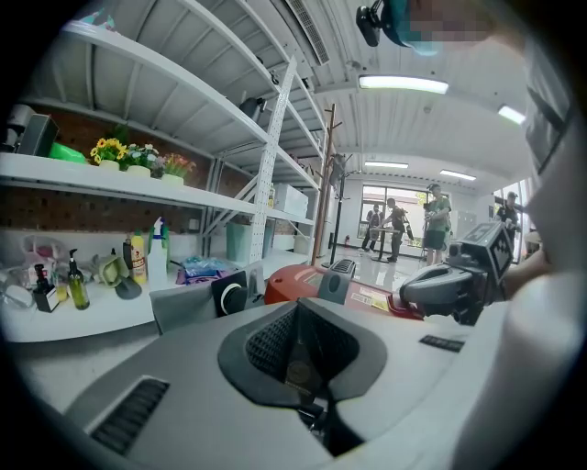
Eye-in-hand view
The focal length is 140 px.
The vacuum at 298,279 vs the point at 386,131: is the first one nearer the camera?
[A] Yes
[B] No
[A] Yes

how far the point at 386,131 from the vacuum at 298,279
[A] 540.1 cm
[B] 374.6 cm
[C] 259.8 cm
[B] 374.6 cm

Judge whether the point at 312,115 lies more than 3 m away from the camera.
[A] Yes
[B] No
[B] No

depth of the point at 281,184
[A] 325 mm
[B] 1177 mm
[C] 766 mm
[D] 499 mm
[B] 1177 mm

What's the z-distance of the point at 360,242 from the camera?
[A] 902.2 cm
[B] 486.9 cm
[B] 486.9 cm

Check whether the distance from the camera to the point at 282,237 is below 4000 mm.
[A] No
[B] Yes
[B] Yes

